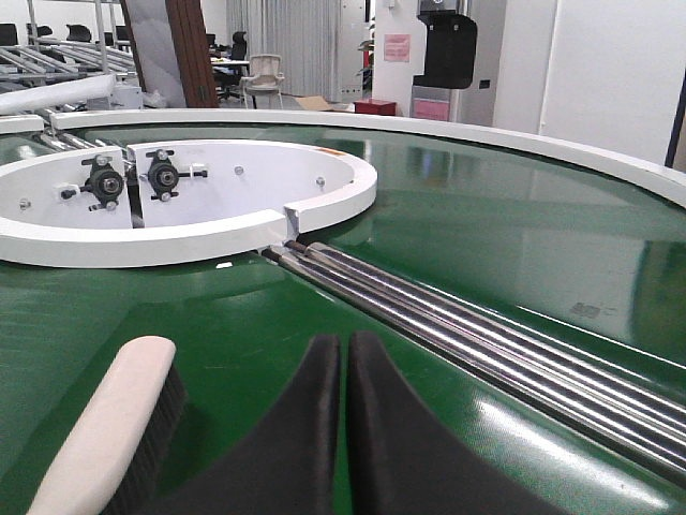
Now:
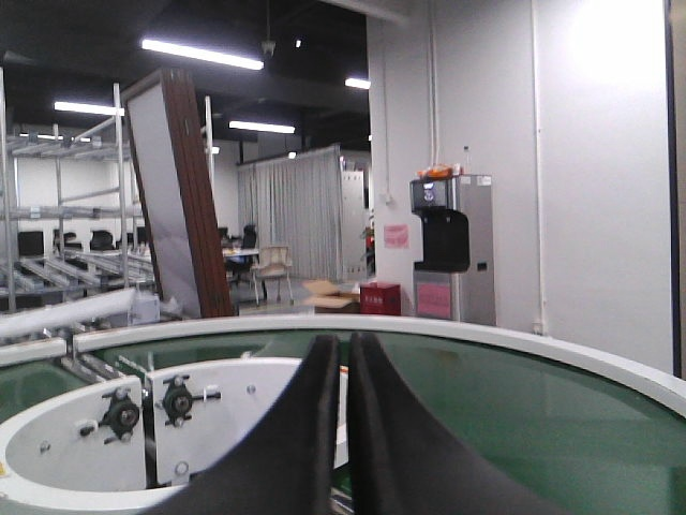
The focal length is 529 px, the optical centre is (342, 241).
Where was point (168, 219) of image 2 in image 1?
[147, 2]
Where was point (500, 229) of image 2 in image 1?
[509, 42]
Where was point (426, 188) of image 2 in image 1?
out of view
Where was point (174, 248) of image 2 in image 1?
[155, 33]
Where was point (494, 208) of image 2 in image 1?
[507, 18]
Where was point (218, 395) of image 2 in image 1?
[204, 173]
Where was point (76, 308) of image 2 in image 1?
[53, 90]
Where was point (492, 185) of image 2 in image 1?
out of view
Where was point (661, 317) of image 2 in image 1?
[658, 143]
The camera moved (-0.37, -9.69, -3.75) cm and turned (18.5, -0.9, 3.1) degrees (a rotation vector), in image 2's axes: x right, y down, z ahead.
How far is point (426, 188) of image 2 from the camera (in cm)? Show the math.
Same point in image 1: out of view, so can't triangulate
Estimated depth ≈ 352.5 cm
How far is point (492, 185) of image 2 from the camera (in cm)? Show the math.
Same point in image 1: out of view, so can't triangulate
Estimated depth ≈ 370.5 cm
